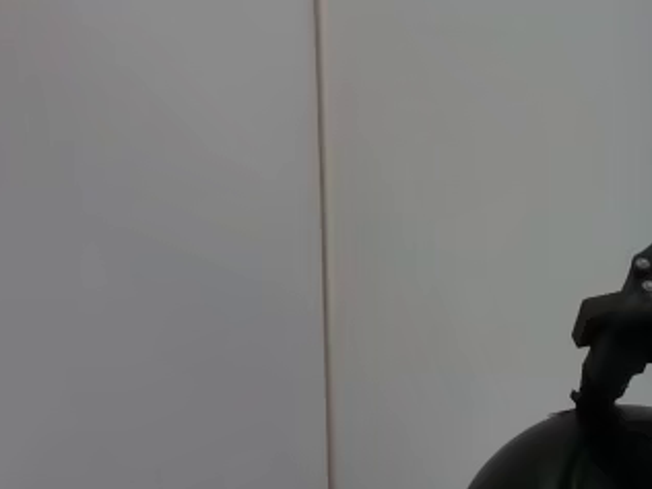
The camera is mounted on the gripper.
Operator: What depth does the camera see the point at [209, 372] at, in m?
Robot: 0.613 m
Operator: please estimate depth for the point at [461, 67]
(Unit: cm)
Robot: 75.8 cm
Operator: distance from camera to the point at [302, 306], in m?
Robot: 0.659 m
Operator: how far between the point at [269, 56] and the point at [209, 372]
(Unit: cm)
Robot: 16.2 cm
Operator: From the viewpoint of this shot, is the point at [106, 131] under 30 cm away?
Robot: No
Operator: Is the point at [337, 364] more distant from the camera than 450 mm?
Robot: Yes
